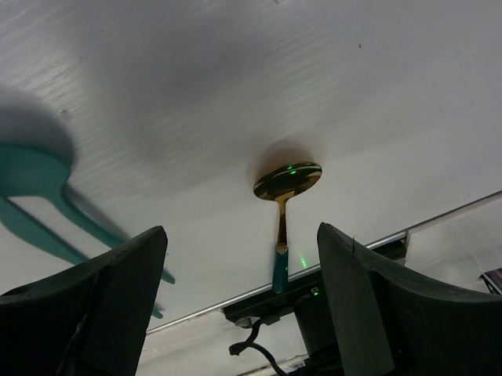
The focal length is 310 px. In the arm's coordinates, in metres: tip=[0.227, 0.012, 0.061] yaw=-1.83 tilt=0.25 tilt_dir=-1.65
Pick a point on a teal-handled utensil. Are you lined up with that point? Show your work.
Teal-handled utensil: pixel (20, 222)
Where the gripper would land: (226, 175)
Error right in the picture: about -0.112 m
Error up in the picture: about -0.005 m
Picture right, in the arm's axes = (cos(yaw), sin(yaw)) = (cos(-1.83), sin(-1.83)) = (-0.256, -0.967)
Picture up, in the arm's axes = (-sin(yaw), cos(yaw)) = (0.967, -0.256)
Move = error right * picture right + error up * picture up = -0.112 * (-0.256, -0.967) + (-0.005) * (0.967, -0.256) = (0.024, 0.110) m
New position = tip + move = (0.227, 0.012) + (0.024, 0.110) = (0.251, 0.122) m
Distance to move = sqrt(0.024^2 + 0.110^2) = 0.113 m
Lined up (within 0.02 m)? 0.113 >= 0.02, so no
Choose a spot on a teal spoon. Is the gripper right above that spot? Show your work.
Teal spoon: pixel (32, 171)
Where the gripper would land: (226, 175)
Error right in the picture: about -0.084 m
Error up in the picture: about 0.033 m
Picture right, in the arm's axes = (cos(yaw), sin(yaw)) = (cos(-1.83), sin(-1.83)) = (-0.256, -0.967)
Picture up, in the arm's axes = (-sin(yaw), cos(yaw)) = (0.967, -0.256)
Move = error right * picture right + error up * picture up = -0.084 * (-0.256, -0.967) + 0.033 * (0.967, -0.256) = (0.053, 0.073) m
New position = tip + move = (0.227, 0.012) + (0.053, 0.073) = (0.280, 0.085) m
Distance to move = sqrt(0.053^2 + 0.073^2) = 0.090 m
Lined up (within 0.02 m)? 0.090 >= 0.02, so no
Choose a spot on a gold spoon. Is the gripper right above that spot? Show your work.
Gold spoon: pixel (290, 180)
Where the gripper would land: (226, 175)
Error right in the picture: about 0.033 m
Error up in the picture: about 0.000 m
Picture right, in the arm's axes = (cos(yaw), sin(yaw)) = (cos(-1.83), sin(-1.83)) = (-0.256, -0.967)
Picture up, in the arm's axes = (-sin(yaw), cos(yaw)) = (0.967, -0.256)
Move = error right * picture right + error up * picture up = 0.033 * (-0.256, -0.967) + 0.000 * (0.967, -0.256) = (-0.008, -0.032) m
New position = tip + move = (0.227, 0.012) + (-0.008, -0.032) = (0.219, -0.020) m
Distance to move = sqrt((-0.008)^2 + (-0.032)^2) = 0.033 m
Lined up (within 0.02 m)? 0.033 >= 0.02, so no
